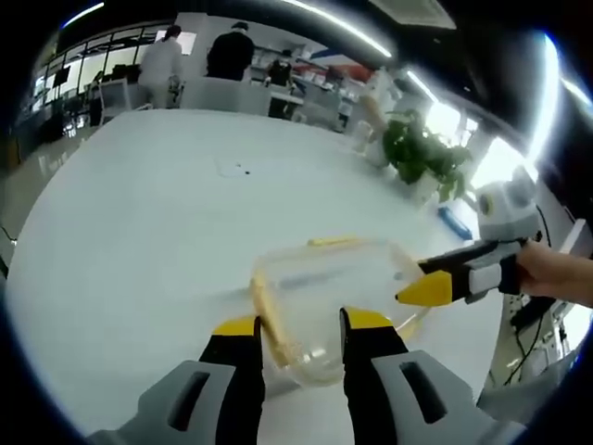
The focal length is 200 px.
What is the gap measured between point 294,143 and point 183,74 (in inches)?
162.85

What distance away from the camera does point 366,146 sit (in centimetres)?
80.4

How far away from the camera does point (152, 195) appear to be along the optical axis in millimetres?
236

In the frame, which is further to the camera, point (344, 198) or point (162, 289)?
point (344, 198)

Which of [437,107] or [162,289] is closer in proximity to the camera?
[162,289]

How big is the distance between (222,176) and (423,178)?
59.3cm

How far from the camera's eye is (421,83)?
10.999ft

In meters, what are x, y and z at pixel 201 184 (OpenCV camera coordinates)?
(-0.169, -0.064, 0.295)

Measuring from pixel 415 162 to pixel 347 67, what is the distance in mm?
5294

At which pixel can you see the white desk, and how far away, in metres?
[157,232], 0.197 metres

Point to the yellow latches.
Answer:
(334,241)

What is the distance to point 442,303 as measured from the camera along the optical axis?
0.400ft

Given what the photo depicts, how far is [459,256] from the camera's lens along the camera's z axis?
6.97 inches

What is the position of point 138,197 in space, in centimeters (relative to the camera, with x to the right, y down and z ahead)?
(-25.2, -4.0, 22.2)

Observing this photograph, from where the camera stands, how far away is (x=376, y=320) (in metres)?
0.094

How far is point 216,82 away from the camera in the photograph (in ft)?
2.195

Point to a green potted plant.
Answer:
[422, 154]

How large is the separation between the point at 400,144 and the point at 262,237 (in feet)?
1.892

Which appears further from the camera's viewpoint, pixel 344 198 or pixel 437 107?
pixel 437 107

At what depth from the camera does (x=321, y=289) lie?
214 mm
